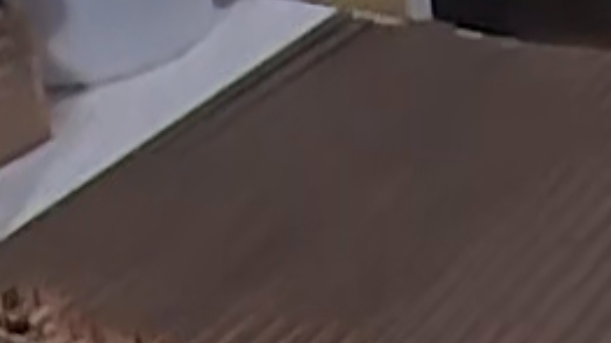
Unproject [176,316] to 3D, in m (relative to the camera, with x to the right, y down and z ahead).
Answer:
(-0.087, 0.098, 0.954)

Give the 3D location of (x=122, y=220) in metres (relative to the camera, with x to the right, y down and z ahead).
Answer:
(-0.118, 0.031, 0.906)

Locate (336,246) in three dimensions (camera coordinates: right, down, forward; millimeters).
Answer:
(20, 48, 913)

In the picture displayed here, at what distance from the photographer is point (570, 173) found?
90.4 cm

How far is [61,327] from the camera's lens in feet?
2.753

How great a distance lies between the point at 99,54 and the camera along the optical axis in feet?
4.288

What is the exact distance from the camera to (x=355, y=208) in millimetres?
899

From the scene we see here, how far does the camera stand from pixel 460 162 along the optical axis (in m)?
0.886

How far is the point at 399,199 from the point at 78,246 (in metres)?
0.212

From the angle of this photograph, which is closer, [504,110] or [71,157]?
[504,110]

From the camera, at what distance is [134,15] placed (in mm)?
1308

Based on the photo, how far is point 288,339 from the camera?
76.9cm

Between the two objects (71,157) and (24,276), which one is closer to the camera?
(24,276)

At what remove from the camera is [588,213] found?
3.000 feet

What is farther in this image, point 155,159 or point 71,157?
point 71,157

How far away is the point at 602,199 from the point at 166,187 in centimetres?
28.2

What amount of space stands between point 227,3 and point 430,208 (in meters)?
0.646

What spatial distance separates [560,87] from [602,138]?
0.045 metres

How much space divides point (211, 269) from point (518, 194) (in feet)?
0.673

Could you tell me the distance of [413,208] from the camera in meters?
0.896

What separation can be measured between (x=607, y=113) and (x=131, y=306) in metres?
0.346
